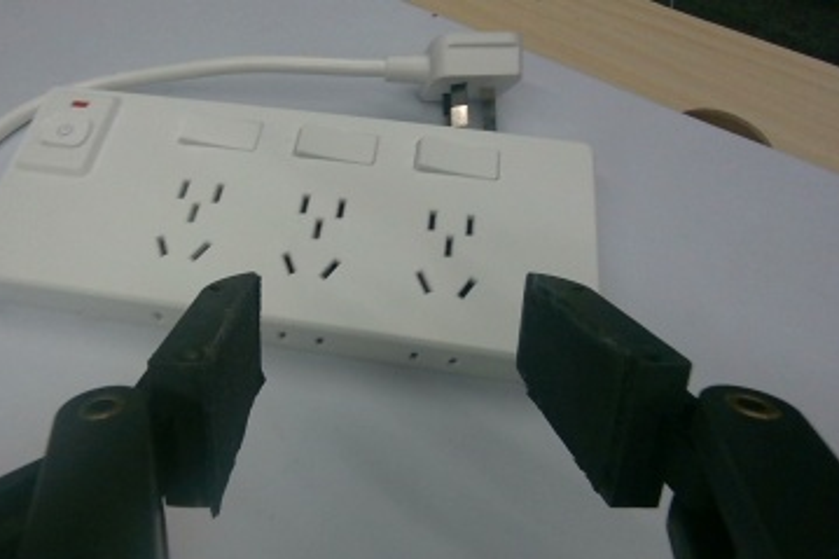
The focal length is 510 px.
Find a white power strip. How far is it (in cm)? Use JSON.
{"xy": [391, 218], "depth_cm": 17.3}
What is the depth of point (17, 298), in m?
0.180
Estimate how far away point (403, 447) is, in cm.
16.4
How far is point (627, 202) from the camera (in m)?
0.202
